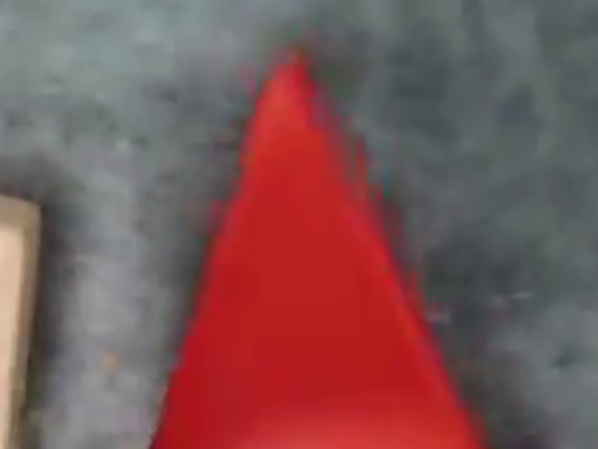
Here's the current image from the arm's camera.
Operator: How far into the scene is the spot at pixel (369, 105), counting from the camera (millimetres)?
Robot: 97
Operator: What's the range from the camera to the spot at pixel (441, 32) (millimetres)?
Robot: 94
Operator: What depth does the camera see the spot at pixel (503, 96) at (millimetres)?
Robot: 96
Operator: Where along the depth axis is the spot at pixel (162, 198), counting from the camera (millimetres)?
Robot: 101
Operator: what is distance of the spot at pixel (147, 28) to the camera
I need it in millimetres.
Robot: 94
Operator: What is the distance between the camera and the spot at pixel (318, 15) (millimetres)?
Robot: 93
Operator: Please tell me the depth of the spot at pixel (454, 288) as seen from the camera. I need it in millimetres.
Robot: 105
